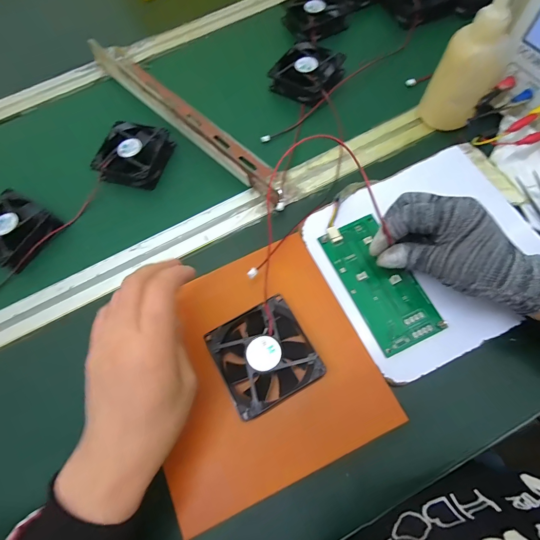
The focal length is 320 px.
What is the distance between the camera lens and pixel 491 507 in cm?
21.7

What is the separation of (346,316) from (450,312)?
0.096m

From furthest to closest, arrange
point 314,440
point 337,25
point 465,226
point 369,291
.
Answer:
point 337,25 > point 369,291 > point 314,440 > point 465,226

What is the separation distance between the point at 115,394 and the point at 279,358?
126 mm

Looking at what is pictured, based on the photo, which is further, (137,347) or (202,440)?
(202,440)

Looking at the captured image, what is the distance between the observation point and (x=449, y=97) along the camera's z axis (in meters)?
0.366

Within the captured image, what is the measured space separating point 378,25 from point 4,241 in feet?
1.957

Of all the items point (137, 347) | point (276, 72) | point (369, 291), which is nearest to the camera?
point (137, 347)

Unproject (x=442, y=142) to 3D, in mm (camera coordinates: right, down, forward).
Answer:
(214, -158, 397)

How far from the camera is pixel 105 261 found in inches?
14.74

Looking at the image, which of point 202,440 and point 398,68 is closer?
point 202,440

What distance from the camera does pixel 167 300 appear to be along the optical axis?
8.14 inches

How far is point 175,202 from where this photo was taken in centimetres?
46.0

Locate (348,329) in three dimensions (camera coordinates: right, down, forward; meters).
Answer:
(0.074, 0.056, 0.301)

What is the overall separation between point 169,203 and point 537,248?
1.445ft

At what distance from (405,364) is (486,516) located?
11.2cm

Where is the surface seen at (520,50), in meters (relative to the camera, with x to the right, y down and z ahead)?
(0.265, -0.232, 0.338)

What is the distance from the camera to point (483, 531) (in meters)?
0.201

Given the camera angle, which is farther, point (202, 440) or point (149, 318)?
point (202, 440)

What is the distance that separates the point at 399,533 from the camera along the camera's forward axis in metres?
0.221

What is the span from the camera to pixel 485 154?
0.374m

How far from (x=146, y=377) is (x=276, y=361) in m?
0.110

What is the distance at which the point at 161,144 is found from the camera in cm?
40.9
